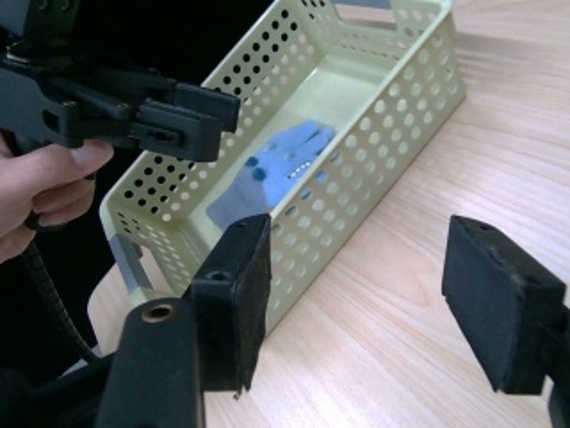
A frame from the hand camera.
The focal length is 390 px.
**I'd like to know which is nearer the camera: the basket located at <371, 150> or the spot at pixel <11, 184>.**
the spot at pixel <11, 184>

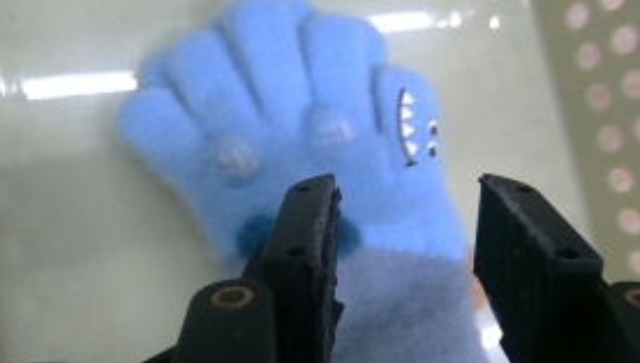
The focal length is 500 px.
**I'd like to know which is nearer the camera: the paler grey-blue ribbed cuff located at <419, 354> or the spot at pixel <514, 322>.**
the spot at pixel <514, 322>

